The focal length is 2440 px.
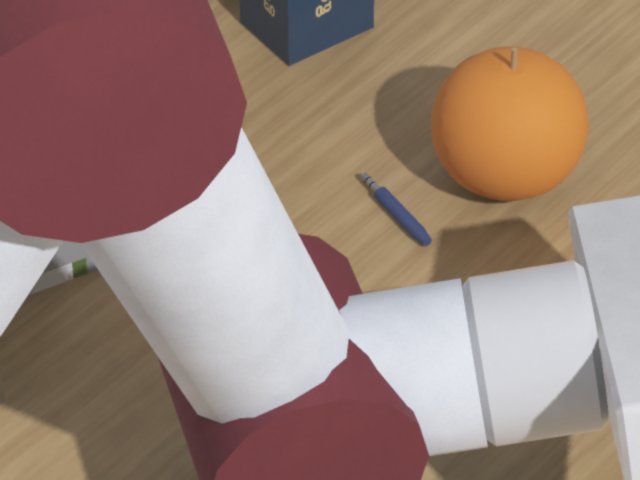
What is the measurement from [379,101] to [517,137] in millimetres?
109

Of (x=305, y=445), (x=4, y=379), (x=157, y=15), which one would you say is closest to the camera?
(x=157, y=15)

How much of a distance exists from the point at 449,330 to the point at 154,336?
118 mm

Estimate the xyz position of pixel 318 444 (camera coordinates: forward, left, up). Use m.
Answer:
(0.855, 0.001, -0.072)

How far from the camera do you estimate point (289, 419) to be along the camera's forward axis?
0.842m

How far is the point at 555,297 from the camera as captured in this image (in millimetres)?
869

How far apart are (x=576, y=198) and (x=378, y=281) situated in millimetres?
102

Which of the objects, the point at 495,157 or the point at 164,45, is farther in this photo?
the point at 495,157

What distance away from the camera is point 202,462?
2.837 ft

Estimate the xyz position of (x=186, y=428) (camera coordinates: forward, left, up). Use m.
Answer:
(0.881, 0.048, -0.068)

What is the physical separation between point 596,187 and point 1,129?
0.466 meters

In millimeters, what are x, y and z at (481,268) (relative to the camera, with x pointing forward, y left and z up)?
(1038, -69, -12)

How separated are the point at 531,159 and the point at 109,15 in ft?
1.361

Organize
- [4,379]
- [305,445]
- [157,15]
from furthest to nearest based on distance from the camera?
[4,379], [305,445], [157,15]

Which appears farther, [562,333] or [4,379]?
[4,379]

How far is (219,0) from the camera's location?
1.172m

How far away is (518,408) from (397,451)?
46mm

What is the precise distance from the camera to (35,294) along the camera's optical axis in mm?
1027

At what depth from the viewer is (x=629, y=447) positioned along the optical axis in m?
0.824

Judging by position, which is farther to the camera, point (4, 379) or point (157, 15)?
point (4, 379)

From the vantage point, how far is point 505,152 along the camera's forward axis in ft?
3.370

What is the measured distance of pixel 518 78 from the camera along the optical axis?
103.2 centimetres

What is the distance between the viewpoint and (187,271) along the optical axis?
759 millimetres
